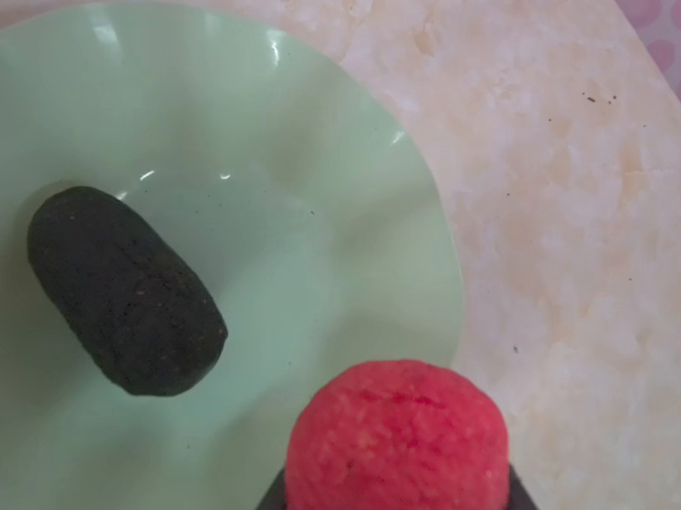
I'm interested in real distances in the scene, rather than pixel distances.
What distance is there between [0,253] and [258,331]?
0.107 meters

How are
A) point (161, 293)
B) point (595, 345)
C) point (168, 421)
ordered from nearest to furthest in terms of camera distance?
point (161, 293) → point (168, 421) → point (595, 345)

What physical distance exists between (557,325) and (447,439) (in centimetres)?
24.8

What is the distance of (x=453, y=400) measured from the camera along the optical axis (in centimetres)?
8.3

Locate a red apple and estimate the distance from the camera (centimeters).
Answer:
[395,462], 7.3 centimeters

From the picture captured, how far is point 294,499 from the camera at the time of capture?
0.077 m

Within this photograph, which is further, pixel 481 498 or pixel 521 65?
pixel 521 65

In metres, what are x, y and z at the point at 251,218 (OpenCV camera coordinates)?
(-0.046, -0.019, 0.241)

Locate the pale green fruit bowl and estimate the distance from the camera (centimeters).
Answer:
(112,80), 19.7 centimeters

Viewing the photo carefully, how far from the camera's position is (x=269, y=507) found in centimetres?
8.4

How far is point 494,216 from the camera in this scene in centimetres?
29.2

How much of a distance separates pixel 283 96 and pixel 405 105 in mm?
111

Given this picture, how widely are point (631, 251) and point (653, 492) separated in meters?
0.164

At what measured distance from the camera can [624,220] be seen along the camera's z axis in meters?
0.326

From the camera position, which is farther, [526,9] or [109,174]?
[526,9]

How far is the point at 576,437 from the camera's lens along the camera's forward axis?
0.271m

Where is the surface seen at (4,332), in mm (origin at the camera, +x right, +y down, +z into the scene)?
(-132, 29, 193)

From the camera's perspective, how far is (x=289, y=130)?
0.725ft

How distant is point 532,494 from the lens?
254 mm
